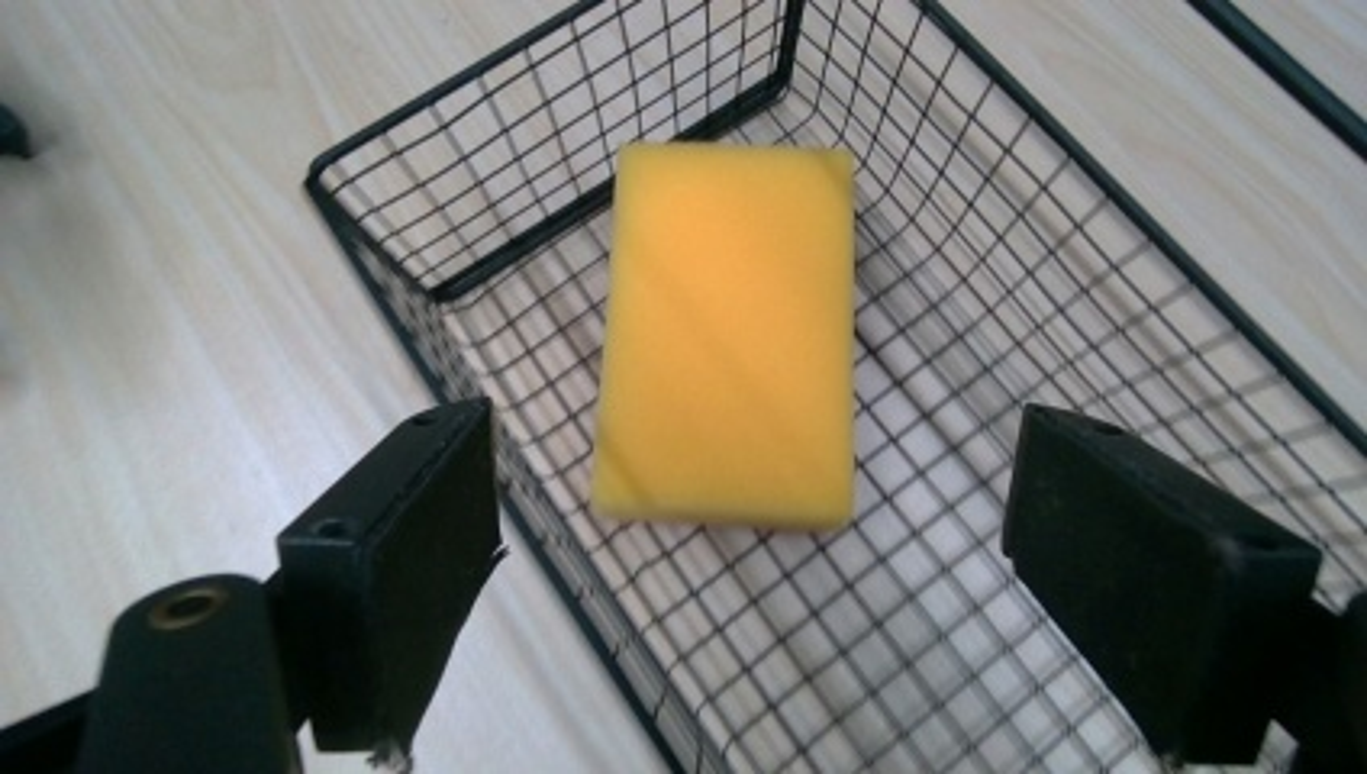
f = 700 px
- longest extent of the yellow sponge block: 10.6 cm
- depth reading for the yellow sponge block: 18.2 cm
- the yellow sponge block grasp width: 6.6 cm
